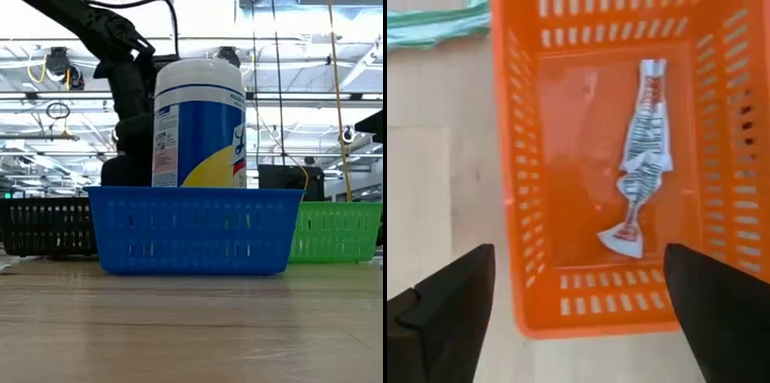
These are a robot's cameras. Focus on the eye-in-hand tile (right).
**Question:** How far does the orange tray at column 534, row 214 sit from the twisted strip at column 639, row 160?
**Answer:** About 6.2 centimeters.

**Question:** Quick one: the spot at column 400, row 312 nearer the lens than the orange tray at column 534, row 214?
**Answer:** Yes.

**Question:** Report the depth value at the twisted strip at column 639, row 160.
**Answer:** About 18.5 centimeters.

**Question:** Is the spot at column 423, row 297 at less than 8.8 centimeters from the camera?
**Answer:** Yes.

